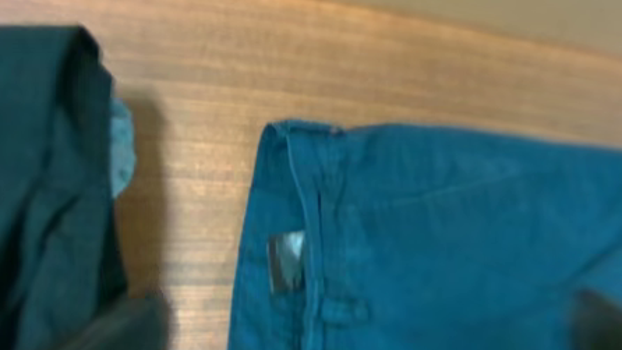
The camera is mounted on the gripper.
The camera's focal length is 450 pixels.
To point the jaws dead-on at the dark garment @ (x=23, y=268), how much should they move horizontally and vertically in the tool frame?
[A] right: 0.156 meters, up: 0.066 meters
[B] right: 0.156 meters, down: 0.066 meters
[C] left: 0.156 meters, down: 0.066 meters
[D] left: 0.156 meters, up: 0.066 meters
[C] left: 0.156 meters, down: 0.066 meters
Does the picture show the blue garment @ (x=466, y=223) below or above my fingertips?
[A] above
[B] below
[A] above
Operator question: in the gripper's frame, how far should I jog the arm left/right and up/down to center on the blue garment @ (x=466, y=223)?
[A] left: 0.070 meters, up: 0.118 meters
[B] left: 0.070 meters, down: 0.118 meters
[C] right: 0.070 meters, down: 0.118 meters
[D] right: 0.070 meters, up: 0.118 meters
[C] right: 0.070 meters, down: 0.118 meters
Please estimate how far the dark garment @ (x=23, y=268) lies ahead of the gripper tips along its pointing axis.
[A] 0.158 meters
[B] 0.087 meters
[B] 0.087 meters
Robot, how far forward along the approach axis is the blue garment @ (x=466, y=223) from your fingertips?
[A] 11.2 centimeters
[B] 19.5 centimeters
[B] 19.5 centimeters
